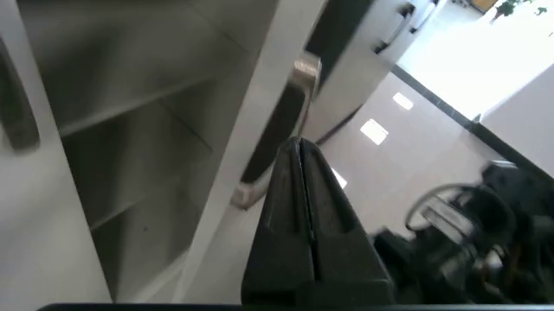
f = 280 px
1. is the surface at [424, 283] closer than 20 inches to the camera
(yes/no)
Yes
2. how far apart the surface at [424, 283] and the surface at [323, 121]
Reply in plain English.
Going straight from the surface at [424, 283] to the surface at [323, 121] covers 22.9 inches.
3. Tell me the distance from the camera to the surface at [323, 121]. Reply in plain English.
In this image, the depth of the surface at [323, 121] is roughly 32.2 inches.
